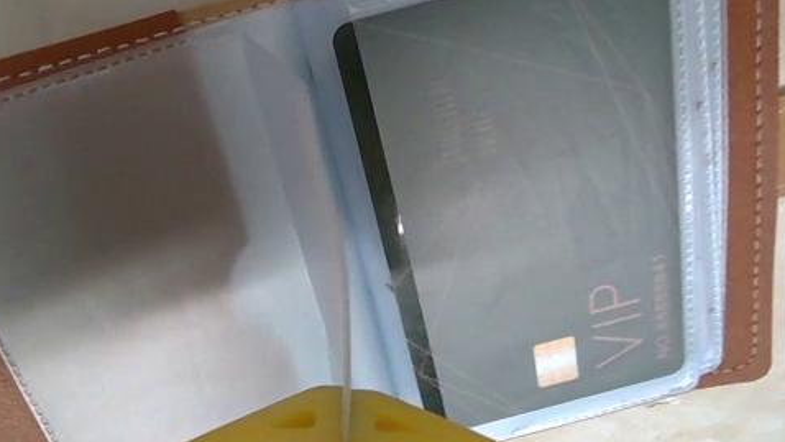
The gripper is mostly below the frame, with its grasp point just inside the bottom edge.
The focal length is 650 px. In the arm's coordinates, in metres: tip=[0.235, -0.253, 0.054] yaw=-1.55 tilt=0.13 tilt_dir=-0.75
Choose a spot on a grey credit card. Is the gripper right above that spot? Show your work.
Grey credit card: pixel (532, 199)
Spot straight below the gripper: (330, 308)
Offset right in the image ≈ 0.035 m
Offset up in the image ≈ 0.022 m
Image right, in the arm's axes = (cos(yaw), sin(yaw)) = (cos(-1.55), sin(-1.55)) = (0.021, -1.000)
Image up, in the arm's axes = (-sin(yaw), cos(yaw)) = (1.000, 0.021)
Move = offset right × image right + offset up × image up = 0.035 × (0.021, -1.000) + 0.022 × (1.000, 0.021) = (0.023, -0.035) m
Goal = tip + move = (0.235, -0.253) + (0.023, -0.035) = (0.258, -0.288) m
Distance to move = √(0.023² + (-0.035)²) = 0.042 m
Lined up (within 0.02 m)? 0.042 ≥ 0.02, so no
